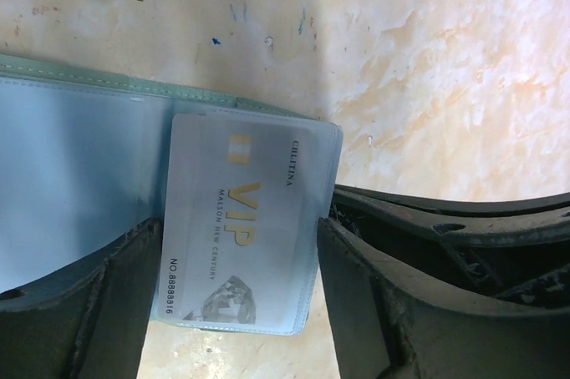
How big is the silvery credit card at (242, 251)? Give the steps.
Real span: about 8.8 cm
Edge pixels: (235, 331), (254, 119)
Span in pixels = sqrt((254 - 235)^2 + (331 - 119)^2) = 213 px
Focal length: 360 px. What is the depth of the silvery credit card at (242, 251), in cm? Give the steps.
Distance from the camera = focal length * real span / span in pixels = 360 * 8.8 / 213 = 14.9 cm
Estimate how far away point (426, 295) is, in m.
0.07
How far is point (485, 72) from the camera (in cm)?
24.0
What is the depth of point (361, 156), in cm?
20.4
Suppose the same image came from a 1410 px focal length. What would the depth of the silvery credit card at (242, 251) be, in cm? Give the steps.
Distance from the camera = focal length * real span / span in pixels = 1410 * 8.8 / 213 = 58.3 cm
